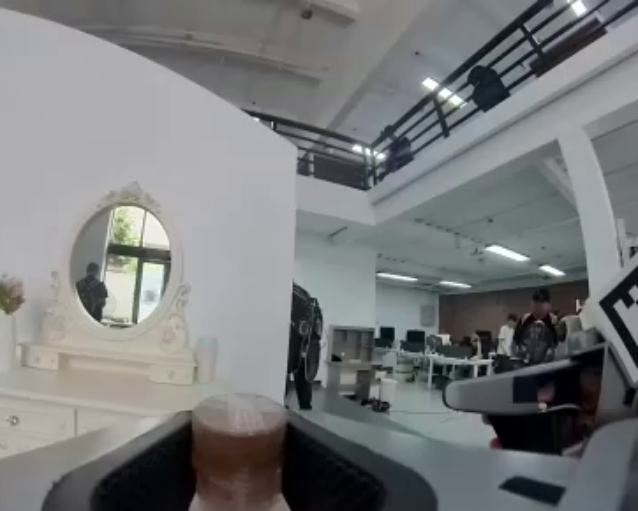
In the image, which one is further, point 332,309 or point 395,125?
point 332,309

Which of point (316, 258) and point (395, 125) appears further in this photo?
point (316, 258)

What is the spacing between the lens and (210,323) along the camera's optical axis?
1.069 m

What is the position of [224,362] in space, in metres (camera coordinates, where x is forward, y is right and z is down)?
(1.061, -0.400, 0.475)

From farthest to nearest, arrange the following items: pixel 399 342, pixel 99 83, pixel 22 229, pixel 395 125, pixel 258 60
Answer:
pixel 399 342 → pixel 258 60 → pixel 395 125 → pixel 99 83 → pixel 22 229

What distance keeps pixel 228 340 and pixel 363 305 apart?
13.098 ft

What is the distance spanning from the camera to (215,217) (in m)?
1.187

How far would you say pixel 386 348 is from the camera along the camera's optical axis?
596.7cm

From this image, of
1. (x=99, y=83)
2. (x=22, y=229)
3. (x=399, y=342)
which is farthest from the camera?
(x=399, y=342)

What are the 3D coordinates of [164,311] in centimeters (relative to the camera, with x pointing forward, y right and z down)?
(96.3, -63.4, 23.0)

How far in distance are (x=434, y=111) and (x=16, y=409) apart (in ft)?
13.762

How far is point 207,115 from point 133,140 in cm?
42.9

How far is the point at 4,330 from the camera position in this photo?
464 millimetres

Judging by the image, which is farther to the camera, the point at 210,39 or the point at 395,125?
the point at 210,39

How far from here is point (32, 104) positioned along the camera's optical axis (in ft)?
2.711

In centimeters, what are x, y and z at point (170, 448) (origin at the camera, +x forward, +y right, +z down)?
(6.4, -4.5, 6.3)

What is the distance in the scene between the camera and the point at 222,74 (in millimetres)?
4753

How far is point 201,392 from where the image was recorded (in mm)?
816

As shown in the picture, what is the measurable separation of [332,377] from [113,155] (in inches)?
164.37

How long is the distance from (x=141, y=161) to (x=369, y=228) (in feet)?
10.743

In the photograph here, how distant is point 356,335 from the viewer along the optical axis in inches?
184.32

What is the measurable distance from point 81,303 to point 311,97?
607.1cm

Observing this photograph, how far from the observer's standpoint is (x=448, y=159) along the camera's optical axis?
2779 mm
